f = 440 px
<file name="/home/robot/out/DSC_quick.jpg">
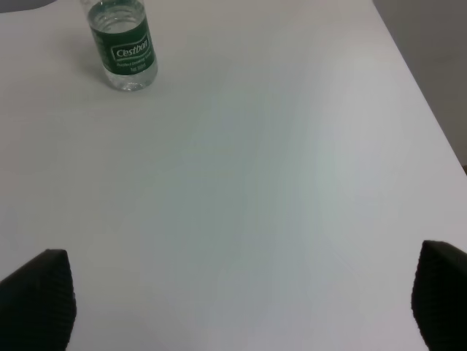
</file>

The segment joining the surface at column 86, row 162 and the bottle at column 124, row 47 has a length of 12.0 cm.
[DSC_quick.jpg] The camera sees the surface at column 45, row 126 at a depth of 44.2 cm.
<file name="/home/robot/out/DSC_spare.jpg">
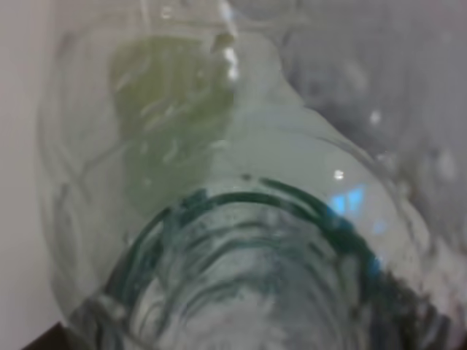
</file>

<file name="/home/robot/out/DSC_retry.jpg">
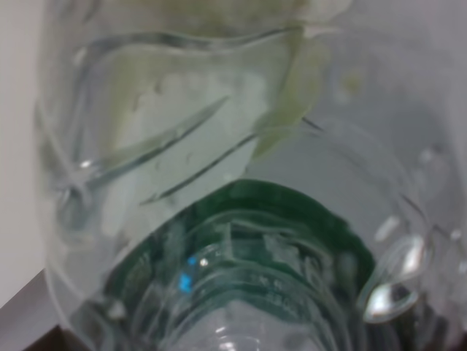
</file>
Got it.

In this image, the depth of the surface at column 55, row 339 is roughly 8.0 cm.
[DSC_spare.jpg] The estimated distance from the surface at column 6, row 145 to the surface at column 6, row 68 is 6.0 cm.
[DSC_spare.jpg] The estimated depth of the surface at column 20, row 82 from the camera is 29.9 cm.
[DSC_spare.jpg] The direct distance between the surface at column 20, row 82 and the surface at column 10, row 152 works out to 5.3 cm.
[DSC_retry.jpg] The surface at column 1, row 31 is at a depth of 18.1 cm.
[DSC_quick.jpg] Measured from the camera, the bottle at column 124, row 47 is 44.2 cm away.
